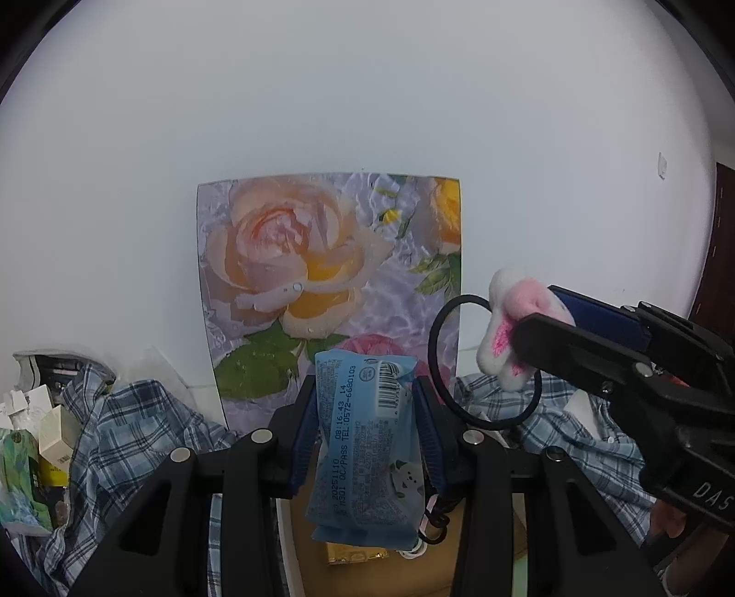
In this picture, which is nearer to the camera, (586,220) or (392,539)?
(392,539)

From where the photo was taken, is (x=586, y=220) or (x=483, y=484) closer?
(x=483, y=484)

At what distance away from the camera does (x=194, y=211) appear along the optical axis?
10.57 inches

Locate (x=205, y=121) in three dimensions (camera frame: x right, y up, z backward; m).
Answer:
(-0.182, 0.212, -0.226)

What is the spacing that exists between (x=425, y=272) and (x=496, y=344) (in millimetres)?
225

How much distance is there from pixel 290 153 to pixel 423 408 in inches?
11.74

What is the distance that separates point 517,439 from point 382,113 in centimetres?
42.9

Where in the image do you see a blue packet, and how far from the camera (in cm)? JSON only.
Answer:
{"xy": [368, 450], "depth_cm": 8.1}

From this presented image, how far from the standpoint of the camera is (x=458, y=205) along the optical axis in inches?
11.83

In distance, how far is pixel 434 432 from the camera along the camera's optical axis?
0.259ft

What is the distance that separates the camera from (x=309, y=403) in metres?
0.093

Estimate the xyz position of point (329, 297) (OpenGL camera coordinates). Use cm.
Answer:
(-3.9, 1.3, -29.2)

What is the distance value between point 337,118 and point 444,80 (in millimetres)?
159

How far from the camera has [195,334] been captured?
338 millimetres

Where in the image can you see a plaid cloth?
(129,441)

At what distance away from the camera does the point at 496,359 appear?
8.9 centimetres

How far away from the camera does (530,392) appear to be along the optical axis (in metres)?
0.330

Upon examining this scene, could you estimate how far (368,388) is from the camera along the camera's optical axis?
0.089 metres

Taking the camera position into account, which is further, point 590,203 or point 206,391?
point 590,203
